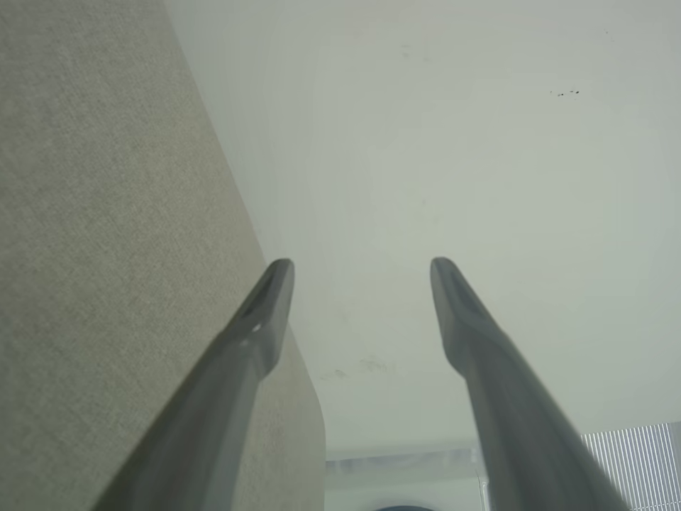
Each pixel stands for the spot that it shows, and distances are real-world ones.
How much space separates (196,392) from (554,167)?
70.9 cm

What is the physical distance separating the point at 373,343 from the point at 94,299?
739 millimetres

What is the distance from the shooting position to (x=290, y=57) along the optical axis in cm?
50.4

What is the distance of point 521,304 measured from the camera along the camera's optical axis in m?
0.81

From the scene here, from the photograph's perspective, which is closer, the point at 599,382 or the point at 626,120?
the point at 626,120

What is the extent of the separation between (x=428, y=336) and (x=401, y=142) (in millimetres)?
503

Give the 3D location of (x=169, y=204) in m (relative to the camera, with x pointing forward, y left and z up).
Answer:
(0.279, 0.132, 0.040)

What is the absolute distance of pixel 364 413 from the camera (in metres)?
1.06

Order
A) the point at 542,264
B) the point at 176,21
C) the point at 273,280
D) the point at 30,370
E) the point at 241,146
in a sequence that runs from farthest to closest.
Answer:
the point at 542,264
the point at 241,146
the point at 176,21
the point at 30,370
the point at 273,280

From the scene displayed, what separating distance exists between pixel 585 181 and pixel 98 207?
0.75 m

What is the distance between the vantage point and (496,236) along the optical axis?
69.4cm

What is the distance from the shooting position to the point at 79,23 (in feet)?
0.69

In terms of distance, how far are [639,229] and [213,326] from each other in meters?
0.85

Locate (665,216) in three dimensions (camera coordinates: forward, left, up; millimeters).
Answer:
(659, -693, 83)

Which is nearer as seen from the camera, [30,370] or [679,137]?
[30,370]

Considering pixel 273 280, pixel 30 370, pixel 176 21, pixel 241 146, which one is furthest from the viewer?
pixel 241 146

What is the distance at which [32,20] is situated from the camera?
0.585 feet

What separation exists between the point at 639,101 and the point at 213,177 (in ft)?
2.27

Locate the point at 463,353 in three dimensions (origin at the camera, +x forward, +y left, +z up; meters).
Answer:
(0.078, -0.028, -0.022)

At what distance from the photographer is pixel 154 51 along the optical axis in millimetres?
292

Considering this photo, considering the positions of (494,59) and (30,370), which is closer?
(30,370)

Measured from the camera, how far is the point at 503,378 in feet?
0.22

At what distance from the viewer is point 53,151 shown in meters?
0.18
